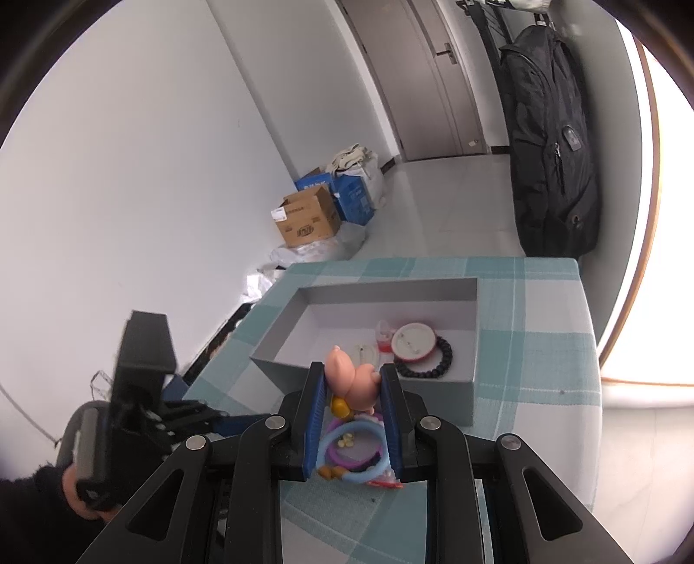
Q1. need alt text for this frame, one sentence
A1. A black two-jaw gripper holds a colorful ringed trinket in front of an open grey box on a checked tablecloth.

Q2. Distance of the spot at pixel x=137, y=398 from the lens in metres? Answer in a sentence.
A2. The spot at pixel x=137, y=398 appears at a camera distance of 0.087 meters.

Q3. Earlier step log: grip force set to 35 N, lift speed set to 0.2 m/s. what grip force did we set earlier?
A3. 35 N

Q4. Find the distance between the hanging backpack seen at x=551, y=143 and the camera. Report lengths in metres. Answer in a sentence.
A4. From the lens, the hanging backpack seen at x=551, y=143 is about 0.260 meters away.

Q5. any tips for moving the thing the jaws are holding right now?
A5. Keep a gentle, steady grip and move slowly so the rings and small pieces hanging below don't swing or snag.

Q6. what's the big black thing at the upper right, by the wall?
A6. It's a black backpack.

